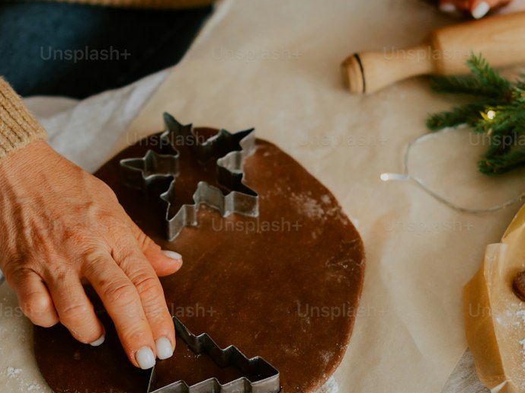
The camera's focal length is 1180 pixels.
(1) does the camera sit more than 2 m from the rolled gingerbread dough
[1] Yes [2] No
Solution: 2
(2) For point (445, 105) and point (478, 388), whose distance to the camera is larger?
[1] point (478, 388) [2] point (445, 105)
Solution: 2
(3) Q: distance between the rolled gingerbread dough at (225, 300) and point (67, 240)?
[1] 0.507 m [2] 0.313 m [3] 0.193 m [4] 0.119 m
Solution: 4
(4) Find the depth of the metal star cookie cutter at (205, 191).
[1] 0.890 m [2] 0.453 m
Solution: 1
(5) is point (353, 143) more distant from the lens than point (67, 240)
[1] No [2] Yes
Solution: 2
